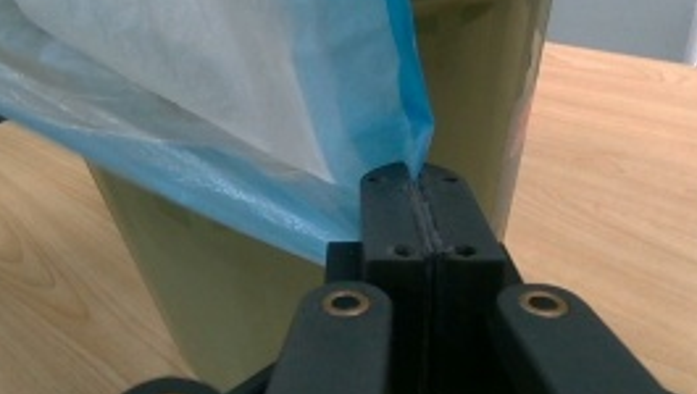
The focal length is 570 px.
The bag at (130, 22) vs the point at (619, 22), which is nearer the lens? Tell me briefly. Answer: The bag at (130, 22).
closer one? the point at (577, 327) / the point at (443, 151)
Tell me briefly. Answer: I'd say the point at (577, 327).
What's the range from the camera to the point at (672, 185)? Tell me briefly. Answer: Close to 35.5 centimeters.
